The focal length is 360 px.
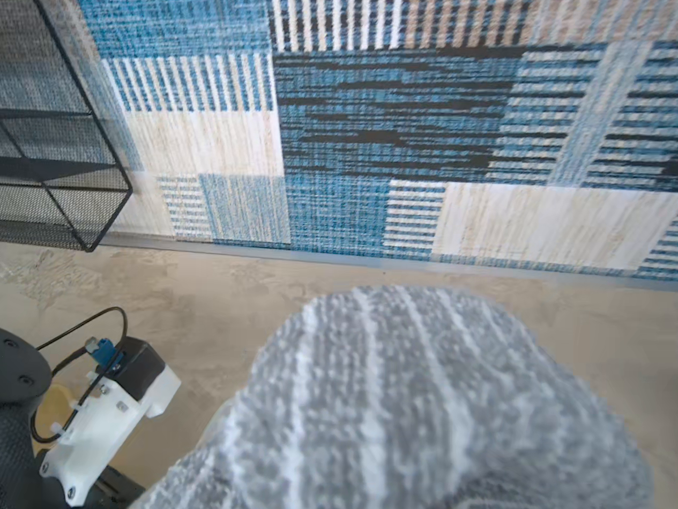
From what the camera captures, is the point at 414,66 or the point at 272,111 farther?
the point at 272,111

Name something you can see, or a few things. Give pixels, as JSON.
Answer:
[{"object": "striped cloth", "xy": [397, 424]}]

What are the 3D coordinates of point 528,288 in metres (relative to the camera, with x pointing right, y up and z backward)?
(0.240, -0.042, -0.502)

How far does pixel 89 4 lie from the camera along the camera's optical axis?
37.3 centimetres

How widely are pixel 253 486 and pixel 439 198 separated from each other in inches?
18.60

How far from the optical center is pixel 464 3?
1.196ft

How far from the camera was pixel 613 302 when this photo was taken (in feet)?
1.606

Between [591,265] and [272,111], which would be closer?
[272,111]

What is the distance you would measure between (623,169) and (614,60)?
120mm

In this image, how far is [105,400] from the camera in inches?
8.50

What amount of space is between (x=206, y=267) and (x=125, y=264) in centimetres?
13.3

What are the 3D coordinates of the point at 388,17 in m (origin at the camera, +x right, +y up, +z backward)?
(0.046, 0.216, -0.374)

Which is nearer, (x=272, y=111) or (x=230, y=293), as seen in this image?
(x=272, y=111)

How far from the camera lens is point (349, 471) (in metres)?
0.062

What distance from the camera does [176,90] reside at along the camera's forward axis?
1.415 feet

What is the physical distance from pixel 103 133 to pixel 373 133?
1.138 ft

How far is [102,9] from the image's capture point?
37.6cm

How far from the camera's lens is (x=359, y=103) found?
0.429 meters
